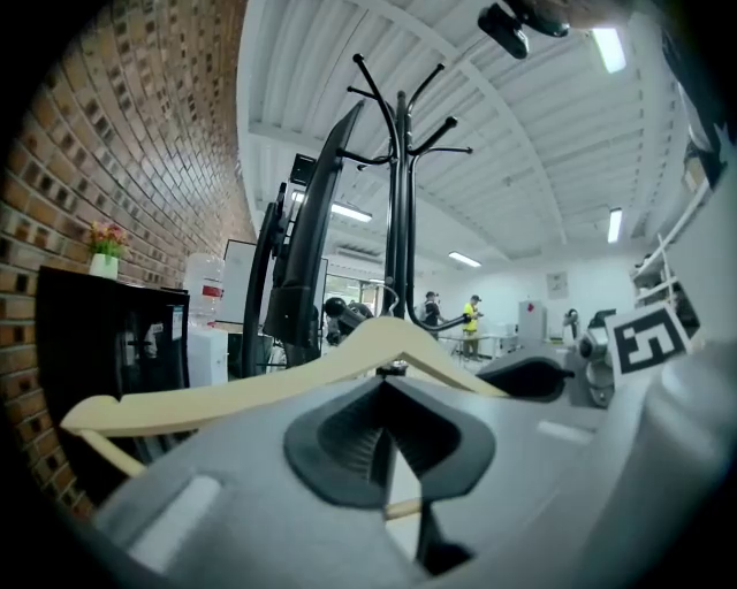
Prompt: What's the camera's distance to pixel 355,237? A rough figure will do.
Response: 3526 mm

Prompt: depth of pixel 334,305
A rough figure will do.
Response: 146 mm

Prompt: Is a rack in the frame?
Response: yes

